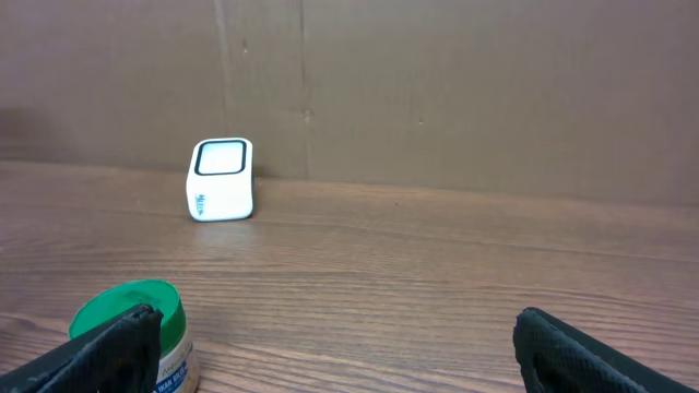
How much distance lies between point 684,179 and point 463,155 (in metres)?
0.339

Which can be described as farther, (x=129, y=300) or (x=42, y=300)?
(x=42, y=300)

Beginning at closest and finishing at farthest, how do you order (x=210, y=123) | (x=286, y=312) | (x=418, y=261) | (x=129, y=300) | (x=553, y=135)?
(x=129, y=300) → (x=286, y=312) → (x=418, y=261) → (x=553, y=135) → (x=210, y=123)

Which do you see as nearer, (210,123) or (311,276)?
(311,276)

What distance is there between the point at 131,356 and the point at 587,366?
0.098m

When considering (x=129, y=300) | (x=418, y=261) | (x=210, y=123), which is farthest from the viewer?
(x=210, y=123)

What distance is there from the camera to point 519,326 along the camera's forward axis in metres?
0.093

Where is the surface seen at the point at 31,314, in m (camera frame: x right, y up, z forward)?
(-0.312, -0.119, 0.347)

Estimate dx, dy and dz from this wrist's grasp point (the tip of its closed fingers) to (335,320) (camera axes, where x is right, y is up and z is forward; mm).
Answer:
(-10, -87, 250)

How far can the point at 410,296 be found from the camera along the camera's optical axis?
376mm

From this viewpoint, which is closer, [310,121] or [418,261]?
[418,261]

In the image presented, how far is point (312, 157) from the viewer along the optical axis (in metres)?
0.644

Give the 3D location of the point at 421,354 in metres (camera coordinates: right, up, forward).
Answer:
(0.065, -0.140, 0.309)

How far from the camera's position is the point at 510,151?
1.900 ft

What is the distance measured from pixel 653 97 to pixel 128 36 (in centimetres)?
84.5

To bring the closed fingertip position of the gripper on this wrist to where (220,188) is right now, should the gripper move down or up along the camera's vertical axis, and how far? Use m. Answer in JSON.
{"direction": "up", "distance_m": 0.044}

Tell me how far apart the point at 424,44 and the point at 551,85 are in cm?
20.0

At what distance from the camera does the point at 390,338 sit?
1.068 feet

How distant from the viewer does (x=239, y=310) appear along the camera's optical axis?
35.6 cm

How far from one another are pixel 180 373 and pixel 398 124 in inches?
18.42

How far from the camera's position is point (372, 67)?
0.562 metres

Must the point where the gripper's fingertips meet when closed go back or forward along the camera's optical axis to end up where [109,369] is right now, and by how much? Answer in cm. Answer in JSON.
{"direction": "back", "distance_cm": 1.9}

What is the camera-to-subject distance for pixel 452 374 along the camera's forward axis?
0.292 m

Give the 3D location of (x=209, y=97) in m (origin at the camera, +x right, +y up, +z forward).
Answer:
(-0.245, 0.174, 0.630)

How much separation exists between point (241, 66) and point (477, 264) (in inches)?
18.99

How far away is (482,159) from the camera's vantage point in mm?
593

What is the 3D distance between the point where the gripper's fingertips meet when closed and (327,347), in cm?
24.4
